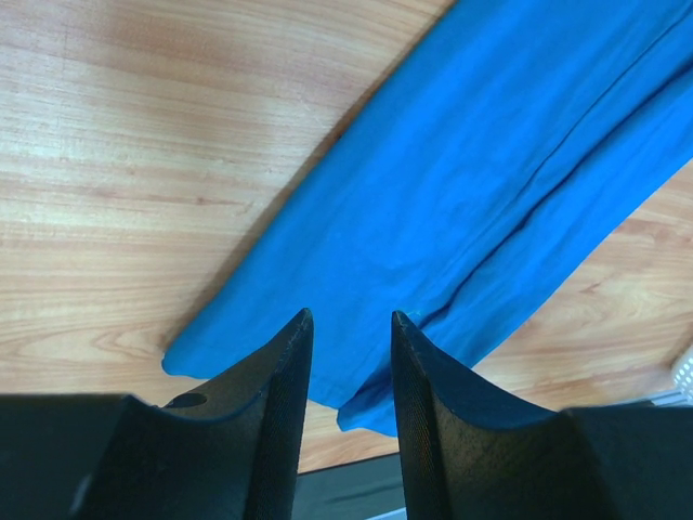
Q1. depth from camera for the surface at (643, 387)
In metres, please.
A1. 0.601m

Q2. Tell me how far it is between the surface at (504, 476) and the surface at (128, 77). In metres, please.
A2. 0.167m

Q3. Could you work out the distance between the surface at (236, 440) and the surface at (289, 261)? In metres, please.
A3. 0.168m

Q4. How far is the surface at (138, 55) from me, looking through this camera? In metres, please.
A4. 0.146m

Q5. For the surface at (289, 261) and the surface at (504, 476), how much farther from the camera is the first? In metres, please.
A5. 0.170m

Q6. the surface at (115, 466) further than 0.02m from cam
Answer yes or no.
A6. yes

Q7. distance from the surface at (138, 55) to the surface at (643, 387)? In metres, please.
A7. 0.717m

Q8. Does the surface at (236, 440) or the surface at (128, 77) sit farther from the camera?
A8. the surface at (128, 77)

